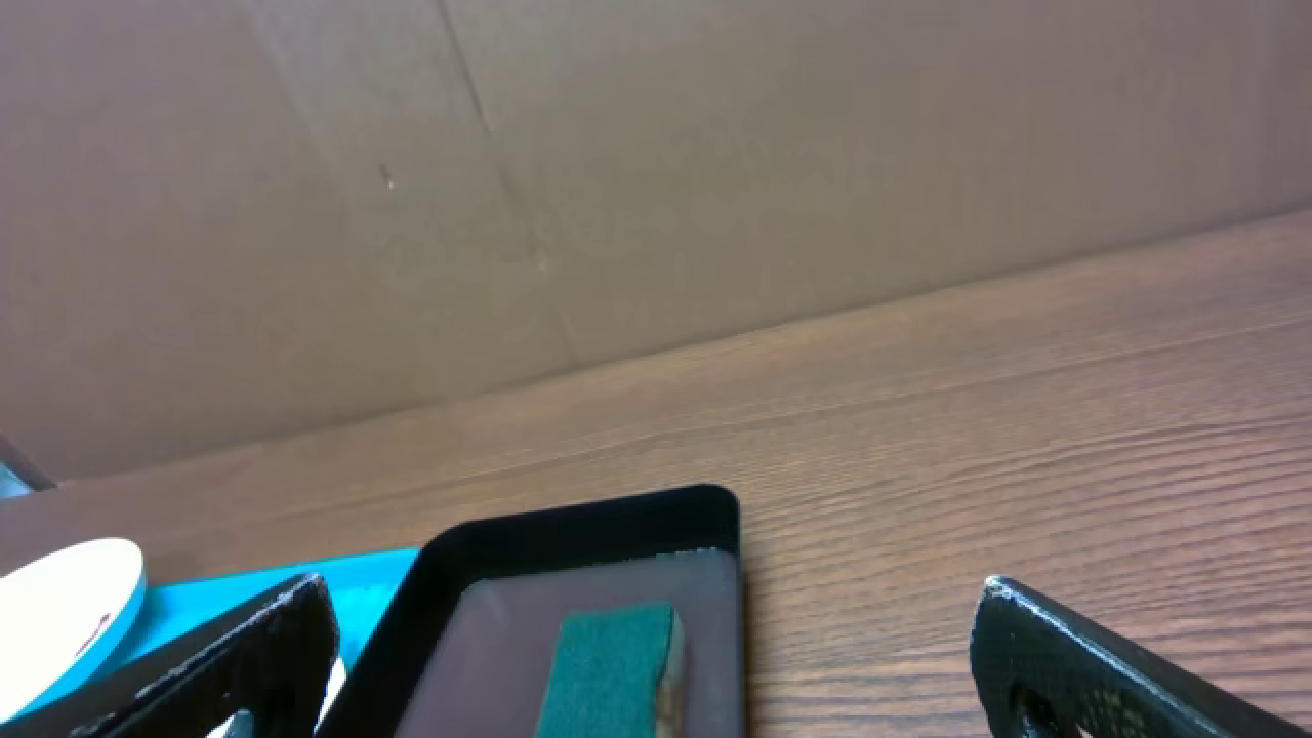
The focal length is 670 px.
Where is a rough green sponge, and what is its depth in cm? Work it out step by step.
Location: (611, 698)
Opposite edges: (552, 670), (681, 670)
Span in the image = 681 − 552 = 129 px
Actual span ≈ 5.6 cm
Distance = focal length × actual span / span in the image = 670 × 5.6 / 129 = 29.1 cm
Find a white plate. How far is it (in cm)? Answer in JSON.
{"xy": [70, 597], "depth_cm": 48.8}
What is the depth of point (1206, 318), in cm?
43.7
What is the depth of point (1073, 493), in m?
0.34
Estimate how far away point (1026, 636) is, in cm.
8.2
